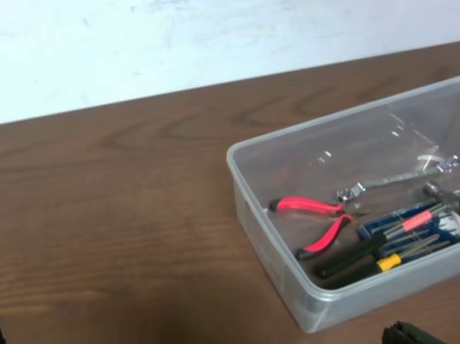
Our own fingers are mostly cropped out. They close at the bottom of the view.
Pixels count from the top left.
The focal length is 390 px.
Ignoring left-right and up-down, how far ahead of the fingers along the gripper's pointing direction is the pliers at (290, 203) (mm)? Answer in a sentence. The along-axis distance from the fingertips to the pliers at (290, 203) works out to 332 mm.
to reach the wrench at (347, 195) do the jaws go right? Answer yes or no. Yes
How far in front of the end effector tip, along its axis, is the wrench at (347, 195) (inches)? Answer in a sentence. The approach depth from the fingertips to the wrench at (347, 195) is about 13.7 in.
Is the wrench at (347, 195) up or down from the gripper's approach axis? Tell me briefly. Move the gripper down.
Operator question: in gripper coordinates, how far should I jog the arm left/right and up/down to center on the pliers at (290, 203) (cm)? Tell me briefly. Move 11.1 cm to the right and 12.3 cm down.
